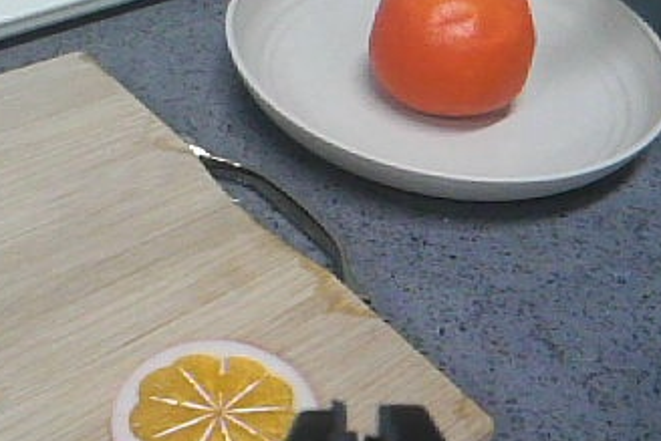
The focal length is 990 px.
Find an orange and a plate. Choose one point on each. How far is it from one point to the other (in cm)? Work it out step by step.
Orange: pixel (450, 45), depth ≈ 40.0 cm
Plate: pixel (597, 97), depth ≈ 46.4 cm
Offset across the image ≈ 7.6 cm
Depth offset = 46.4 - 40.0 = 6.4 cm
Distance = √(offset across the image² + depth offset²) = √(7.6² + 6.4²) = 9.9 cm
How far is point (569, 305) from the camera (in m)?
0.36
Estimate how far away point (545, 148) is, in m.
0.43
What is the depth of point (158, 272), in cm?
32.6
